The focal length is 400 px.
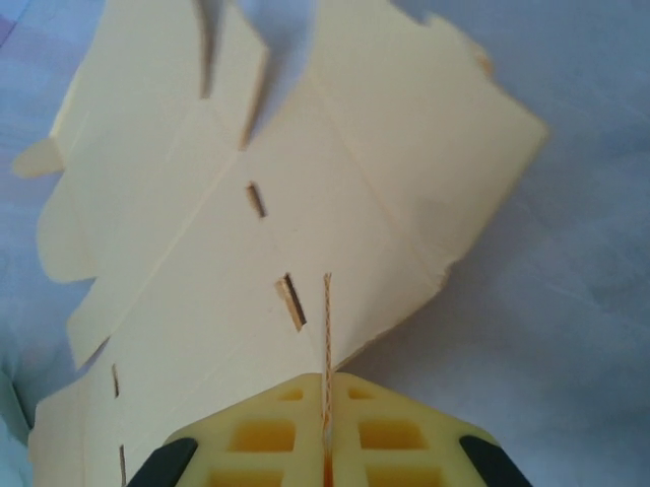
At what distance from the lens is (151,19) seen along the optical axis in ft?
0.743

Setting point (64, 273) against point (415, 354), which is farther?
point (64, 273)

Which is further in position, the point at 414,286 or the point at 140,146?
the point at 140,146

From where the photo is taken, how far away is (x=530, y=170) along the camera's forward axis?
10.0 cm

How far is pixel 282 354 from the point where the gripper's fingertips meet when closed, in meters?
0.059

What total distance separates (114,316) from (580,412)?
0.767 ft

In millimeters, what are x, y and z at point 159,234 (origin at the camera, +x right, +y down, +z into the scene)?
(-84, -5, 209)

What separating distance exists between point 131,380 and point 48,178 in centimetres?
20.3

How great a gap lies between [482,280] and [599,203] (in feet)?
0.105

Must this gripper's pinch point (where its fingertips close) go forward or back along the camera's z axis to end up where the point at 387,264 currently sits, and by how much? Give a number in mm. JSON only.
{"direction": "forward", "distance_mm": 30}

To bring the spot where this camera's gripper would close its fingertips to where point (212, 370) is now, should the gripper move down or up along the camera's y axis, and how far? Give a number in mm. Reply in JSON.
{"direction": "down", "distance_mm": 21}

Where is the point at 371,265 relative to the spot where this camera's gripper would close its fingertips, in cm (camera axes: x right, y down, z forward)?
(1.5, -2.9, 3.4)

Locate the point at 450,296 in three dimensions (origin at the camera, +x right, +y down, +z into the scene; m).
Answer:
(0.036, 0.015, 0.111)

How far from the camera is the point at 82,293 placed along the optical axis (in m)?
0.268

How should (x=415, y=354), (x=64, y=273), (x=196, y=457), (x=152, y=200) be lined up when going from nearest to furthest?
(x=196, y=457), (x=415, y=354), (x=152, y=200), (x=64, y=273)

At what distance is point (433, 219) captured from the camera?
0.375 ft

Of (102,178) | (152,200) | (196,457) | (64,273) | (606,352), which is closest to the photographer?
(196,457)

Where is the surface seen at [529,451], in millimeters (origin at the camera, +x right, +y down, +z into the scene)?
(51, 51, 97)

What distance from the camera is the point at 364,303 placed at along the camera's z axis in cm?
12.8

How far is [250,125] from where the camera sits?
168mm

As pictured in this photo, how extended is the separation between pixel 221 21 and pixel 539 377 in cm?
19.0

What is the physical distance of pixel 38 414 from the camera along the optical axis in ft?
0.974

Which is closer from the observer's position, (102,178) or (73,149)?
(102,178)

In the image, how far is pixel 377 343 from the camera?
0.125m

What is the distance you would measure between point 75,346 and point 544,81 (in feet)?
0.991

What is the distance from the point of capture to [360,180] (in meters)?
0.131

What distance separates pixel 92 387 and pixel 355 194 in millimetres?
223
